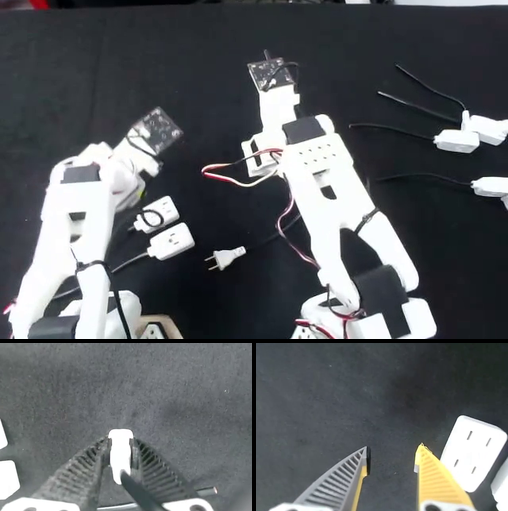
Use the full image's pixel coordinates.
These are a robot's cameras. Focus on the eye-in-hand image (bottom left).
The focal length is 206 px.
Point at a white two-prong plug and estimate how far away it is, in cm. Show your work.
Position in the image: (121, 456)
Edge pixels: (109, 456), (131, 456)
Size in pixels = 131 - 109 = 22 px
True size ≈ 1.2 cm
Distance = focal length * true size / size in pixels = 206 * 1.2 / 22 = 11.2 cm
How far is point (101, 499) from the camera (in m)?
0.20
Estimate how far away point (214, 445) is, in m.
0.18
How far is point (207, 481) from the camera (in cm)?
18.9
